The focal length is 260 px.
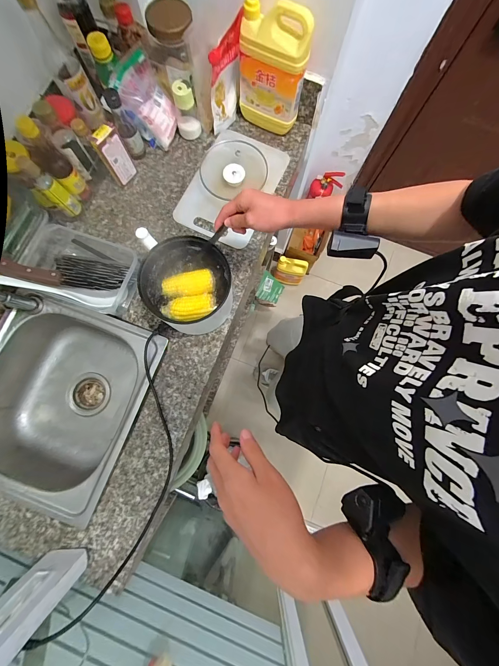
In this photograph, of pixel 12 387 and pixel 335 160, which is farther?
pixel 335 160

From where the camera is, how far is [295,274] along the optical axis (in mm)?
1299

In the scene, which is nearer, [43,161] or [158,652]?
[158,652]

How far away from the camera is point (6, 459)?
0.578m

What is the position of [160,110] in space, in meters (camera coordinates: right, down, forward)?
(-0.207, -0.516, 0.604)

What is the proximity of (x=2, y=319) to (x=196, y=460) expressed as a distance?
0.604 metres

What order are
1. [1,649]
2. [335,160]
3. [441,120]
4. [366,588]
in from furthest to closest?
[335,160] → [441,120] → [1,649] → [366,588]

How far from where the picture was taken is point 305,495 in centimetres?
136.8

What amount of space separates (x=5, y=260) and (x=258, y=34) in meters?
0.650

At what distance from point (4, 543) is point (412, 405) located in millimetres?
759

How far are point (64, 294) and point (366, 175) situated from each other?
1.254 meters

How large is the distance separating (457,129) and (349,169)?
0.394m

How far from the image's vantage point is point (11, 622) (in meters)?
0.371

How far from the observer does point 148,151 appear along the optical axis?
667 mm

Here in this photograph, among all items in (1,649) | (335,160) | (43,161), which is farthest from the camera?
(335,160)

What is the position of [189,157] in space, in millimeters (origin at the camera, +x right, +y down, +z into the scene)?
(-154, -447, 663)

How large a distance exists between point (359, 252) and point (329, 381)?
196mm

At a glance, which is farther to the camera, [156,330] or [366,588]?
[156,330]

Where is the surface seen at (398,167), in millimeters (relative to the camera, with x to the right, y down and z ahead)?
(634, -706, 1107)

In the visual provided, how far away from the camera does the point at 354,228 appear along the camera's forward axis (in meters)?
0.384

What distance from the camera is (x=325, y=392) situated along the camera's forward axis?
35.7cm

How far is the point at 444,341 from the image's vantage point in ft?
0.684

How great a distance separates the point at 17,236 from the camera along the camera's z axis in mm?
509
